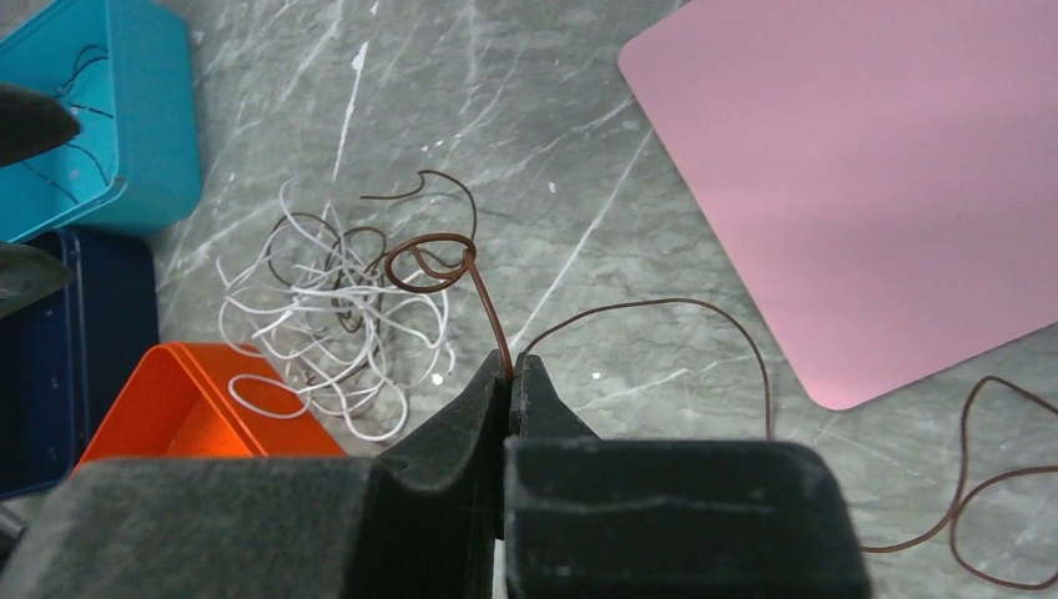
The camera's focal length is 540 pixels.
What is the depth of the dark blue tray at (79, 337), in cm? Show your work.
True size ≈ 16.1 cm
Edge pixels: (79, 230), (79, 457)
Size in pixels = 457 − 230 = 227 px
Depth = focal length × true size ÷ size in pixels = 540 × 16.1 ÷ 227 = 38.3 cm
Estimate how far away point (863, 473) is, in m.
0.238
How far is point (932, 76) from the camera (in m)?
0.242
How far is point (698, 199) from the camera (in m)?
0.274
